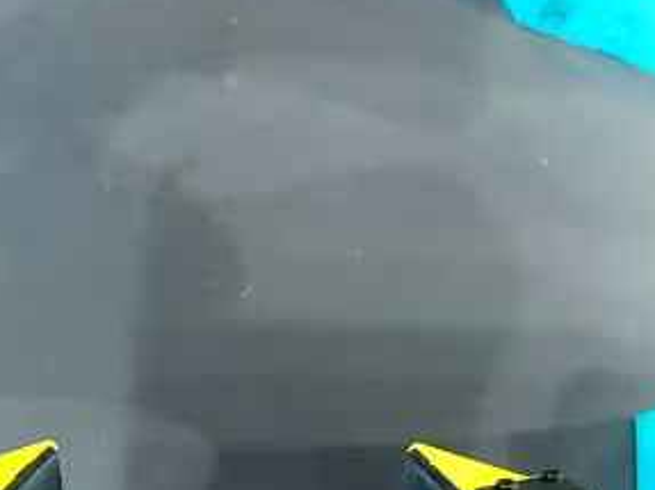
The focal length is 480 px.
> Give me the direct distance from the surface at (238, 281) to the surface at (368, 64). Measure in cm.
22.7 cm
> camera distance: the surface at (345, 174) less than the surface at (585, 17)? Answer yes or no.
Yes
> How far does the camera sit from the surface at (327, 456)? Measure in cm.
24.8 cm
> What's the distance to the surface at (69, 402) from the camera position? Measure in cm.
23.2 cm
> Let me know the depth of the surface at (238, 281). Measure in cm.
28.5 cm
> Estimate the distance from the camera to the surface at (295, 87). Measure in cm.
36.6 cm
